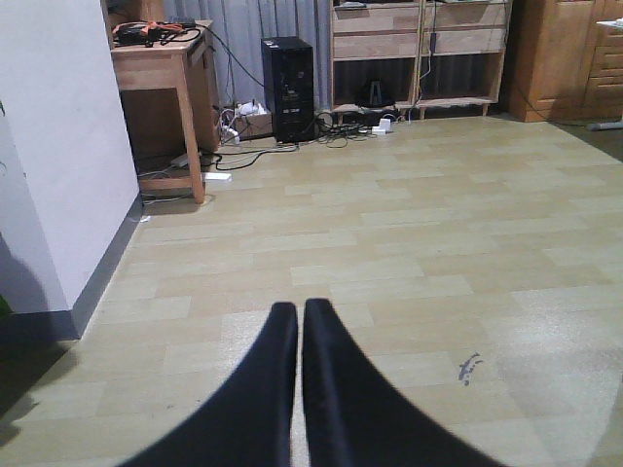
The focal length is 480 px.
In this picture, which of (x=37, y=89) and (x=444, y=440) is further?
(x=37, y=89)

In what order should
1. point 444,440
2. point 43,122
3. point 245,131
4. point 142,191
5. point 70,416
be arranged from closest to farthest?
point 444,440 → point 70,416 → point 43,122 → point 142,191 → point 245,131

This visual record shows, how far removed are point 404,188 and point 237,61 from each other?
1.782 meters

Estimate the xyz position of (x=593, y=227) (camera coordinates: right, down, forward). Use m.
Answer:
(1.194, 0.051, 1.990)

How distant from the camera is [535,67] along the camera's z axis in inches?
122.78

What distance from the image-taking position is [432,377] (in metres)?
1.304

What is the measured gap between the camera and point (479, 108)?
140.18 inches

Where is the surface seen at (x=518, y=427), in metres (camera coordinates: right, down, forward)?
(0.515, 0.505, 1.156)

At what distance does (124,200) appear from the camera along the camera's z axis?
1.995m

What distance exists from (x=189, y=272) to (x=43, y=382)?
60.0 centimetres

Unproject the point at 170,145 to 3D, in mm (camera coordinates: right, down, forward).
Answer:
(-799, -426, 2980)

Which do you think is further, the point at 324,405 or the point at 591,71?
the point at 591,71

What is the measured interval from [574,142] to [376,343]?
7.202 ft

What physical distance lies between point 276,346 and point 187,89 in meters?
2.142

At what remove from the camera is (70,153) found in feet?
4.928

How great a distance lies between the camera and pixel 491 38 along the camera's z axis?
3.176 meters

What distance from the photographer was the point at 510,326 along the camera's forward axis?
147.0 centimetres

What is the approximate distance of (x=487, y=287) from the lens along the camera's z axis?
1.646m

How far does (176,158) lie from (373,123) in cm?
132.9

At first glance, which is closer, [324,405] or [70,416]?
[324,405]

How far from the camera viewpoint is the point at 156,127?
2.925 m

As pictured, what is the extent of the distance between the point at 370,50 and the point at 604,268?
6.626 ft

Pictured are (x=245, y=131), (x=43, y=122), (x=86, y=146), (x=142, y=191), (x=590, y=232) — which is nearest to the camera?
(x=43, y=122)
